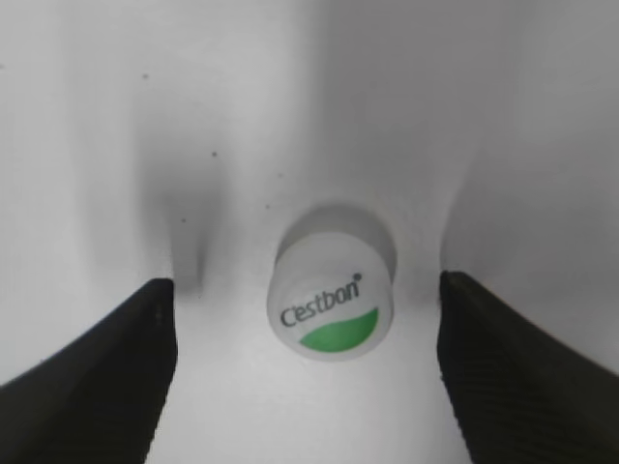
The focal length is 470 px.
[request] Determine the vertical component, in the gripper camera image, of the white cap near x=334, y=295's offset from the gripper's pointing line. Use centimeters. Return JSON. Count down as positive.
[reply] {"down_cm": -0.8}
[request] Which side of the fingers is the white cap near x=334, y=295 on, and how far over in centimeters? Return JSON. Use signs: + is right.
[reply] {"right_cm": 0.6}
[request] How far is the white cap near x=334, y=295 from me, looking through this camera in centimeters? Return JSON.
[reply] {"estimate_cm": 11.4}
